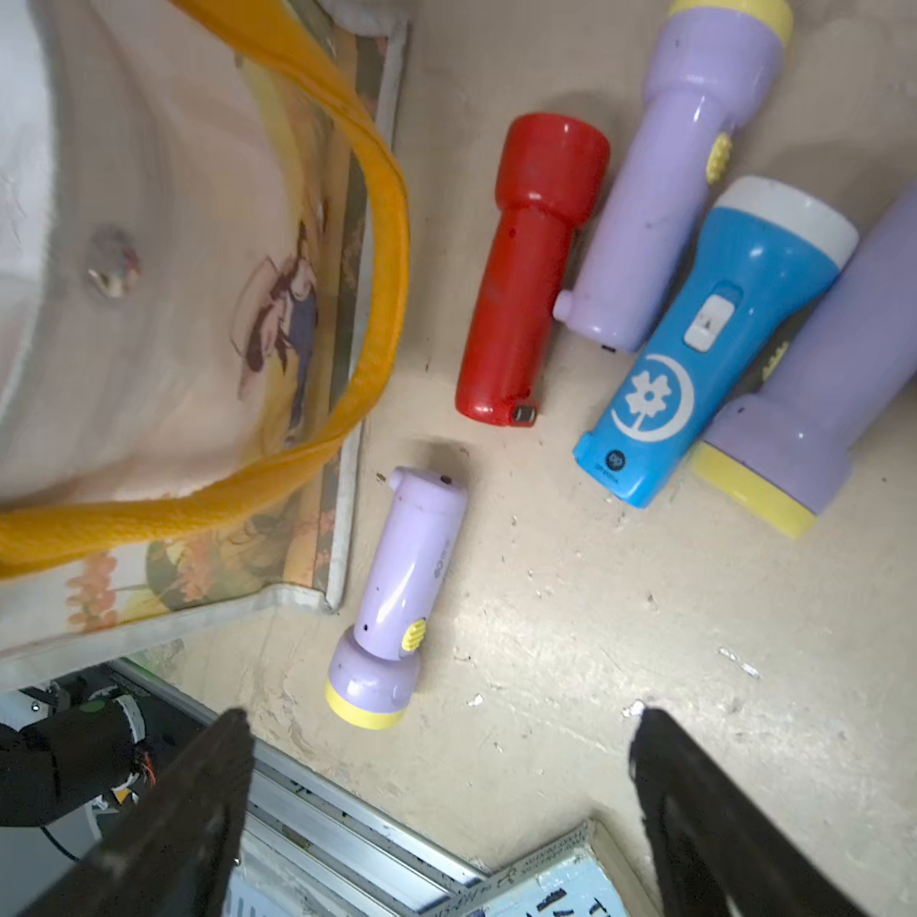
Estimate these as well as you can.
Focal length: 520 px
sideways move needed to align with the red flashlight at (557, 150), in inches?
right: 1.7 in
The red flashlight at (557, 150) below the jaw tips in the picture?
no
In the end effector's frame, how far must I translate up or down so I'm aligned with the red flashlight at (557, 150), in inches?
up: 3.8 in
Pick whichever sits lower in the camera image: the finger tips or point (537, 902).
point (537, 902)
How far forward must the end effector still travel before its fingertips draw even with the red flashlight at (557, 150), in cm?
17.5 cm
